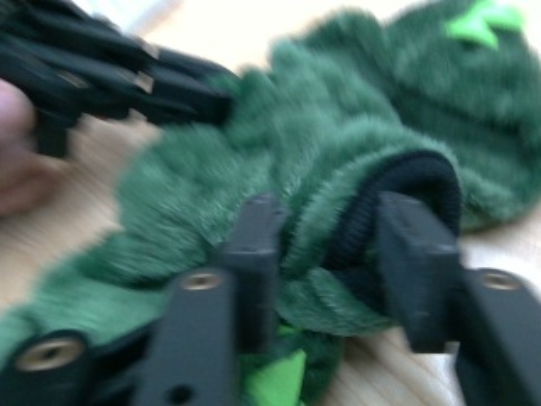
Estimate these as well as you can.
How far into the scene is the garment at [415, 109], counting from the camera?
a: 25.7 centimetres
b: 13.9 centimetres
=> b: 13.9 centimetres
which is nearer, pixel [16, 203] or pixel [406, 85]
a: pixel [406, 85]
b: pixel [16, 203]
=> a: pixel [406, 85]
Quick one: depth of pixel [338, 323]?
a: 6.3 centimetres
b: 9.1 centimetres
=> b: 9.1 centimetres
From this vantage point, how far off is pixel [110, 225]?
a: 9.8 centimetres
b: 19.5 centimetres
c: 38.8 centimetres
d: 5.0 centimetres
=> b: 19.5 centimetres
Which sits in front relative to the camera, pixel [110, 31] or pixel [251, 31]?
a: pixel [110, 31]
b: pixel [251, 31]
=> a: pixel [110, 31]
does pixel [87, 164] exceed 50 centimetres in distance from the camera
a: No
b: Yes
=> a: No
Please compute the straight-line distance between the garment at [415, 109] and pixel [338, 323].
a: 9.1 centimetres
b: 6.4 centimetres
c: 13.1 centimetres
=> a: 9.1 centimetres
